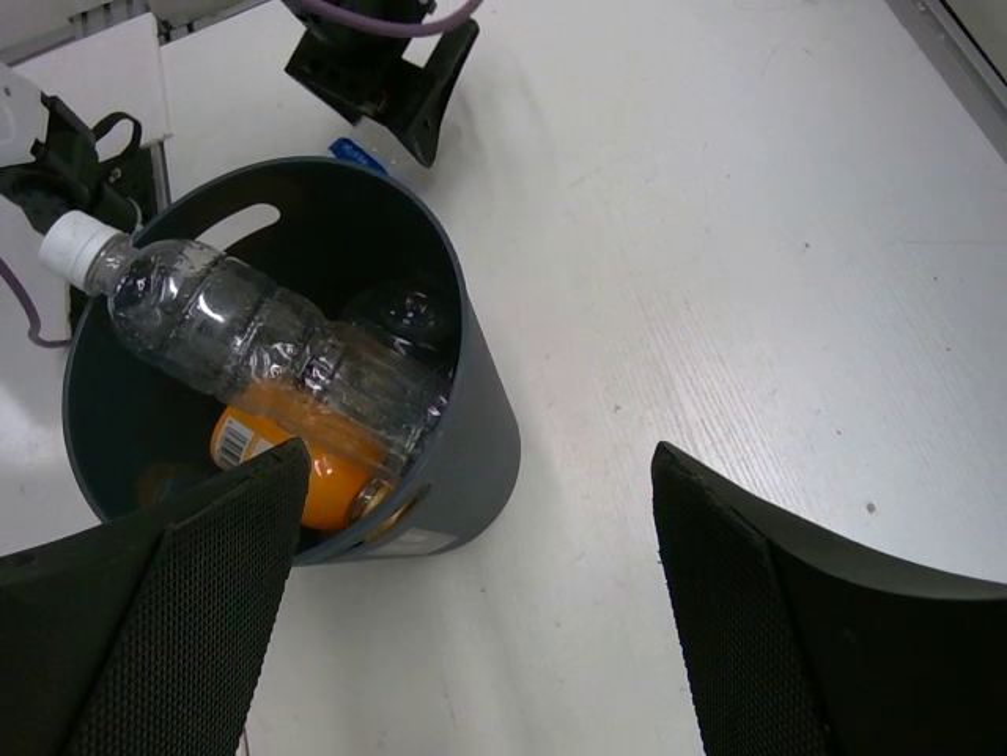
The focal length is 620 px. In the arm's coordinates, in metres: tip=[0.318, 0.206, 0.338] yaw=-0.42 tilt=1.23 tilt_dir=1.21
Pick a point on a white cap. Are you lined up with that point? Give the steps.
White cap: at (74, 240)
Going straight down, the gripper lands at: (567, 556)
Gap right in the image ≈ -0.193 m
Gap up in the image ≈ 0.115 m
Image right, in the arm's axes = (cos(yaw), sin(yaw)) = (cos(-0.42), sin(-0.42)) = (0.913, -0.408)
Image up, in the arm's axes = (-sin(yaw), cos(yaw)) = (0.408, 0.913)
Move = gap right × image right + gap up × image up = -0.193 × (0.913, -0.408) + 0.115 × (0.408, 0.913) = (-0.129, 0.184) m
New position = tip + move = (0.318, 0.206) + (-0.129, 0.184) = (0.189, 0.390) m
Distance to move = √((-0.129)² + 0.184²) = 0.225 m
Lined up (within 0.02 m)? 0.225 ≥ 0.02, so no
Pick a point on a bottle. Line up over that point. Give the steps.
Bottle: at (197, 314)
Going straight down, the gripper lands at: (567, 556)
Gap right in the image ≈ -0.142 m
Gap up in the image ≈ 0.085 m
Image right, in the arm's axes = (cos(yaw), sin(yaw)) = (cos(-0.42), sin(-0.42)) = (0.913, -0.408)
Image up, in the arm's axes = (-sin(yaw), cos(yaw)) = (0.408, 0.913)
Move = gap right × image right + gap up × image up = -0.142 × (0.913, -0.408) + 0.085 × (0.408, 0.913) = (-0.095, 0.136) m
New position = tip + move = (0.318, 0.206) + (-0.095, 0.136) = (0.223, 0.342) m
Distance to move = √((-0.095)² + 0.136²) = 0.166 m
Lined up before moving (within 0.02 m)? 0.166 ≥ 0.02, so no
